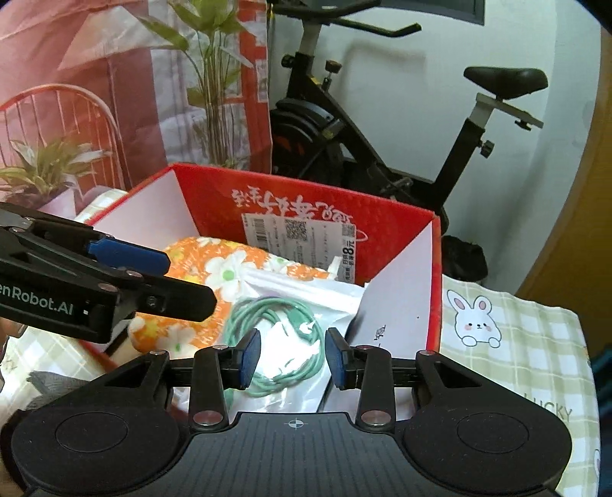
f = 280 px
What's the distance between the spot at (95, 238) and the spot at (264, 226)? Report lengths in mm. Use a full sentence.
The distance of the spot at (95, 238) from the spot at (264, 226) is about 193 mm.
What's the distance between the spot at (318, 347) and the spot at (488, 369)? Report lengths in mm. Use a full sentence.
The distance of the spot at (318, 347) from the spot at (488, 369) is about 204 mm.
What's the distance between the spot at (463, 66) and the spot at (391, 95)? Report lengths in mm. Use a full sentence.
The distance of the spot at (463, 66) from the spot at (391, 95) is about 318 mm.
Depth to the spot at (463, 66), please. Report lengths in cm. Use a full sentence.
Looking through the camera, the spot at (463, 66) is about 68.0 cm away.
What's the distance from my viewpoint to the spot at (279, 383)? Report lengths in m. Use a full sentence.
The spot at (279, 383) appears at a camera distance of 0.196 m.
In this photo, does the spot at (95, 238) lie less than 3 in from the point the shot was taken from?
No.
